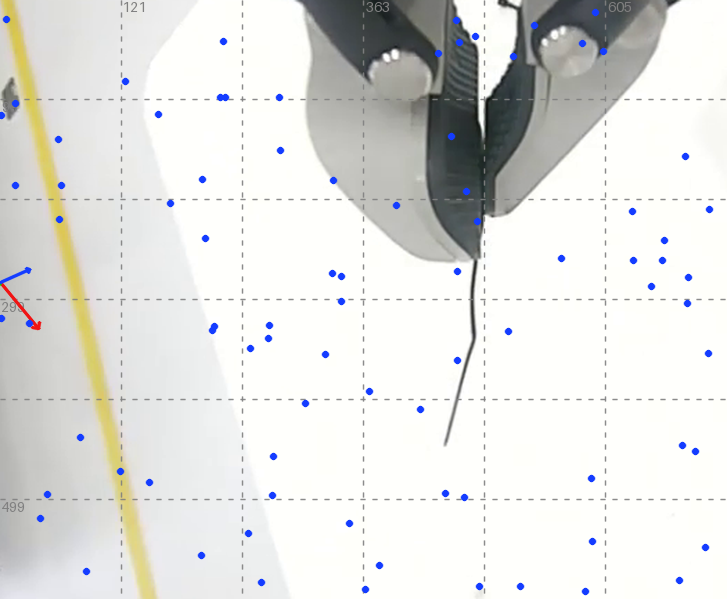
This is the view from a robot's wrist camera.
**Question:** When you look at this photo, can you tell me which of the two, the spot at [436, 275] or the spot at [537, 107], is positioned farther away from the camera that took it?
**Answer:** the spot at [436, 275]

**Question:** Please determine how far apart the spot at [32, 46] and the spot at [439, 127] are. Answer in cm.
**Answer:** ~263.1 cm

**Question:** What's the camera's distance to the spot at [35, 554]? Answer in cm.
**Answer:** ~264.3 cm

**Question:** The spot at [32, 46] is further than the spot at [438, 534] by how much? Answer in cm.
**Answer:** ~191.5 cm

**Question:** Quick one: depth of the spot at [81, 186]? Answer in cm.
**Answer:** ~219.1 cm

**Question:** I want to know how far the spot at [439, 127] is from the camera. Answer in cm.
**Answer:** ~9.9 cm

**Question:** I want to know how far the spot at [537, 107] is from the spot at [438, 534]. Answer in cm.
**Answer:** ~35.1 cm

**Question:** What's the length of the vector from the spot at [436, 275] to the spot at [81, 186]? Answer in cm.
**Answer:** ~207.7 cm

